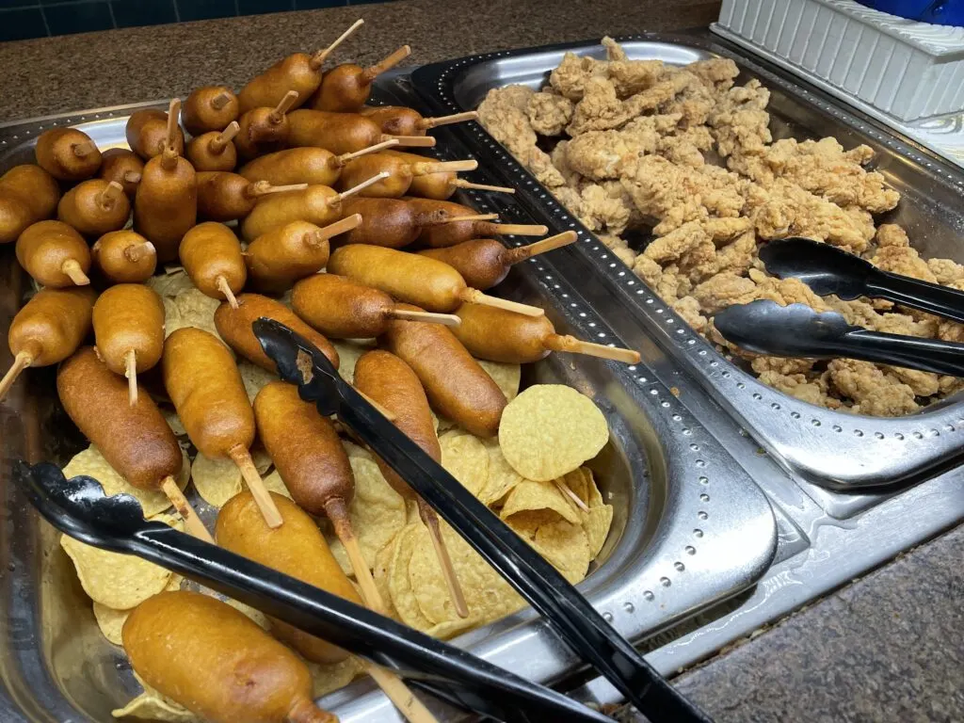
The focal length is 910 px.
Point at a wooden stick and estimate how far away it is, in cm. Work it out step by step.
Pixel: (443, 558)
Edge pixels: (420, 497), (465, 617)
Size in pixels = sqrt((465 - 420)^2 + (617 - 497)^2) = 128 px
Physical size ≈ 5.9 cm
Depth = focal length * physical size / size in pixels = 910 * 5.9 / 128 = 41.9 cm
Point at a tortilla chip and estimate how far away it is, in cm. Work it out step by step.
Pixel: (119, 483)
Edge pixels: (68, 463), (183, 489)
Size in pixels = sqrt((183 - 68)^2 + (489 - 463)^2) = 118 px
Physical size ≈ 6.3 cm
Depth = focal length * physical size / size in pixels = 910 * 6.3 / 118 = 48.6 cm
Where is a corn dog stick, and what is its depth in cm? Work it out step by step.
Pixel: (256, 486)
Edge pixels: (235, 447), (278, 526)
Size in pixels = sqrt((278 - 235)^2 + (526 - 447)^2) = 90 px
Physical size ≈ 4.3 cm
Depth = focal length * physical size / size in pixels = 910 * 4.3 / 90 = 43.5 cm
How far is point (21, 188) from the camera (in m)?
0.557
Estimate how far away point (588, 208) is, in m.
0.679
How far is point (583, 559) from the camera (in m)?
0.481
